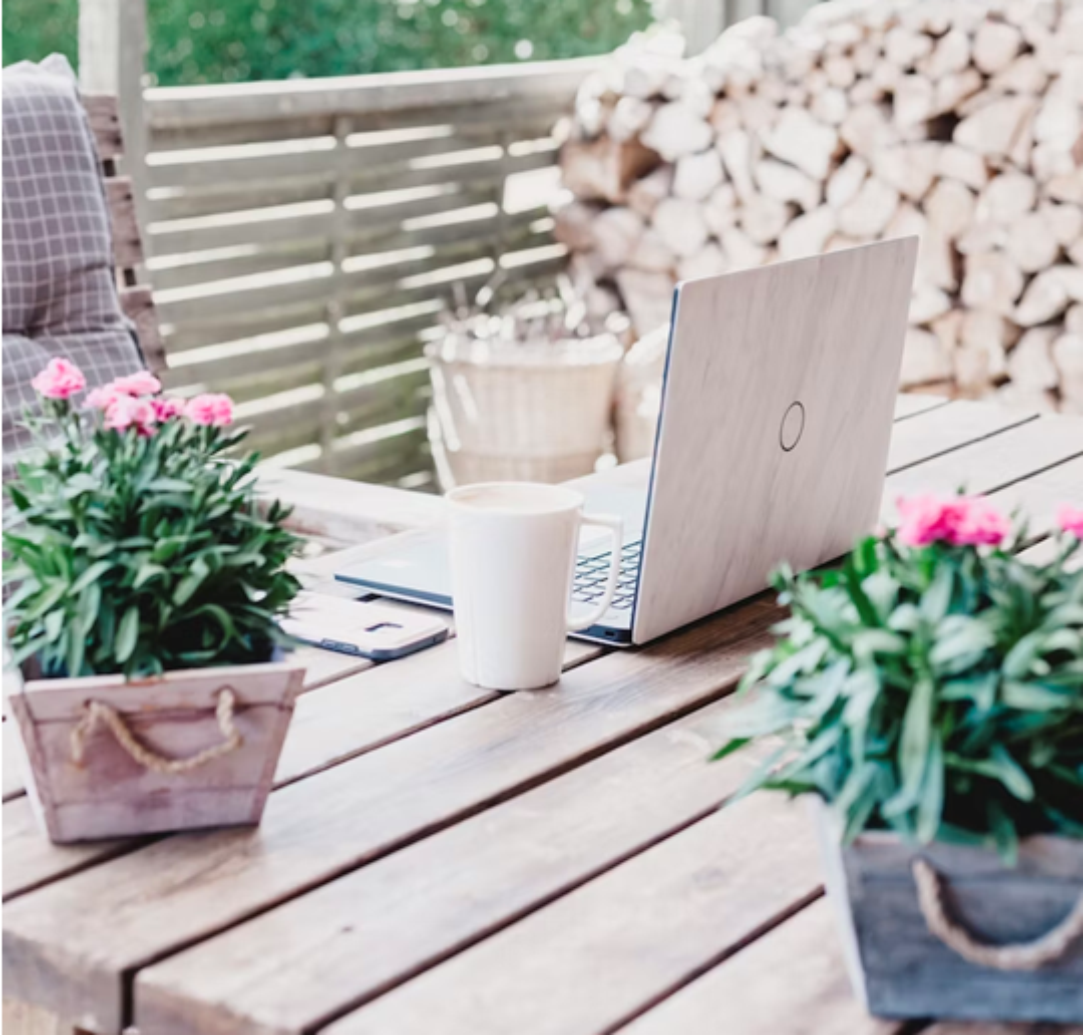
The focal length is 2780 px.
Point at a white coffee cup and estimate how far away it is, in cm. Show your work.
Position in the image: (520, 578)
Edge pixels: (510, 688), (528, 482)
Apparent size = sqrt((528 - 510)**2 + (688 - 482)**2) = 207 px
Physical size ~ 11.7 cm
Distance = focal length * physical size / apparent size = 2780 * 11.7 / 207 = 157.1 cm
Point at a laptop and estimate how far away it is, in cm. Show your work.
Position in the image: (735, 446)
Edge pixels: (438, 606), (915, 257)
Apparent size = sqrt((915 - 438)**2 + (606 - 257)**2) = 591 px
Physical size ~ 36.4 cm
Distance = focal length * physical size / apparent size = 2780 * 36.4 / 591 = 171.2 cm
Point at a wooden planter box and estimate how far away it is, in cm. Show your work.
Position in the image: (153, 749)
Edge pixels: (25, 769), (285, 729)
Apparent size = sqrt((285 - 25)**2 + (769 - 729)**2) = 263 px
Physical size ~ 13.1 cm
Distance = focal length * physical size / apparent size = 2780 * 13.1 / 263 = 138.5 cm
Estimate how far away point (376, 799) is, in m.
1.45
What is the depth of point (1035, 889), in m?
1.24
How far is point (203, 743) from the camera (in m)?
1.38
